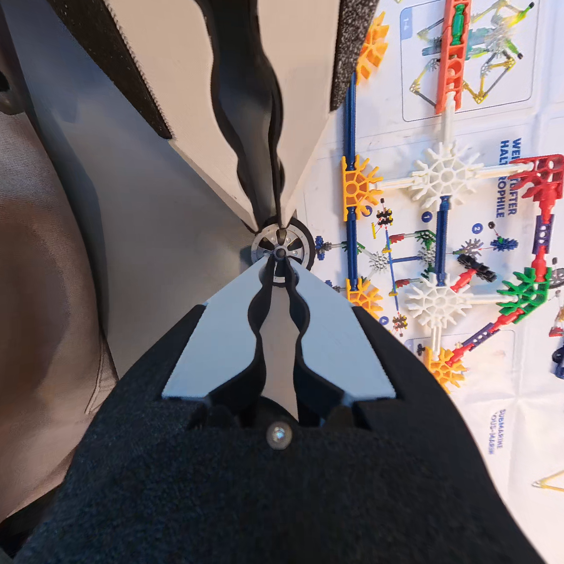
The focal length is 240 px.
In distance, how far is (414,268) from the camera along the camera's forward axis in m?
0.160

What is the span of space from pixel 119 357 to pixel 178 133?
0.174m

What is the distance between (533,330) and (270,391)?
193 millimetres

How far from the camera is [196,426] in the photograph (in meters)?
0.058

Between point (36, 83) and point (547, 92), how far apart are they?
0.299m

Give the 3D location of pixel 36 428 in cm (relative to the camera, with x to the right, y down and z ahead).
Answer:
(-17.0, 10.2, 16.4)

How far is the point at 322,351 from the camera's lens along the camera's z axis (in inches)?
2.99

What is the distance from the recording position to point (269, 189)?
5.98 inches

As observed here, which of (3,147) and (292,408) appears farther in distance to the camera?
(292,408)

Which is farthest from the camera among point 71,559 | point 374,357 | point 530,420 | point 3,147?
point 530,420

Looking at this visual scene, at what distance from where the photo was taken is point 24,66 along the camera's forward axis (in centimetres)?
14.2

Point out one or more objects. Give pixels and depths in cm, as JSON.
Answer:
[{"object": "wheel", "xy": [297, 244], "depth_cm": 15.4}]

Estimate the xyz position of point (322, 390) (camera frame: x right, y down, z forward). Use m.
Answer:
(0.012, 0.031, 0.068)

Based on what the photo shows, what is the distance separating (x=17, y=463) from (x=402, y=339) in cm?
28.1

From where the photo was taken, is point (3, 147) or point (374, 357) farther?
point (3, 147)

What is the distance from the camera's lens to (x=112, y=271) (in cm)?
17.0

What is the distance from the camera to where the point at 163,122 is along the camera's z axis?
0.085 m

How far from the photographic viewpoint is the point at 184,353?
75 millimetres
